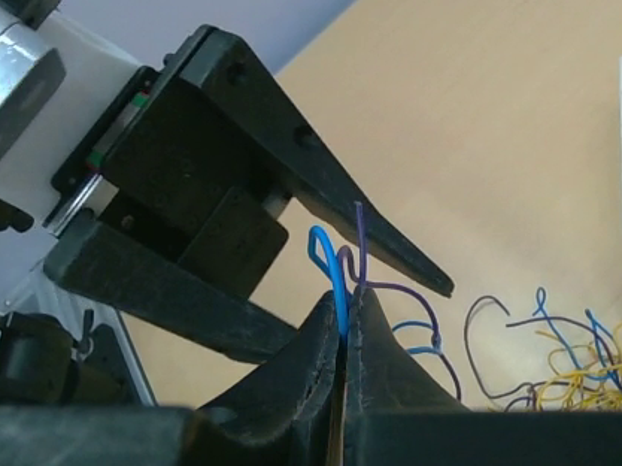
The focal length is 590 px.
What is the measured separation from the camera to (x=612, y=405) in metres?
0.364

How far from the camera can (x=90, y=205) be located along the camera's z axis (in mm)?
184

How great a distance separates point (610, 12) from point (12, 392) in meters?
0.615

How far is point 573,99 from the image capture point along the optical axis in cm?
49.8

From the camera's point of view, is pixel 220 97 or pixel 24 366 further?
pixel 24 366

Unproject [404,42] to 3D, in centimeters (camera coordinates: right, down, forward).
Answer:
(10.7, -21.5, 65.6)

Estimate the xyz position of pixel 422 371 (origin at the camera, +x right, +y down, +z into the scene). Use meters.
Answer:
(0.017, 0.021, 0.090)

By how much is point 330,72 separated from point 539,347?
0.422 metres

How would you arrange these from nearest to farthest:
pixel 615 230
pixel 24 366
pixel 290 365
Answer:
1. pixel 290 365
2. pixel 615 230
3. pixel 24 366

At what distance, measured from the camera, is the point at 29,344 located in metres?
0.506

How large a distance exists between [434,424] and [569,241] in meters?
0.446

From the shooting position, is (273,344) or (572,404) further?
(572,404)

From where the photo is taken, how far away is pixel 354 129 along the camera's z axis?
2.055ft

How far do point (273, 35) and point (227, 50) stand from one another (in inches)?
24.65

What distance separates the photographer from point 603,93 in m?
0.485

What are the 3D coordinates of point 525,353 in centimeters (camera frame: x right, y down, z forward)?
(15.5, 8.7, 41.2)

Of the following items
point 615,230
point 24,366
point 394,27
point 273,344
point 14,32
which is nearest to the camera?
point 14,32

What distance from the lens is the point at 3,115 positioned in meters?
0.148

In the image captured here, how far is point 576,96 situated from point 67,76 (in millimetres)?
447

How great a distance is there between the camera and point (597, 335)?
0.391m

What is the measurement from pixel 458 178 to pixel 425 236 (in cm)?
6.3

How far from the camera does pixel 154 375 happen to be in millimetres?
597

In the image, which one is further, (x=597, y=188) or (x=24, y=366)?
(x=24, y=366)
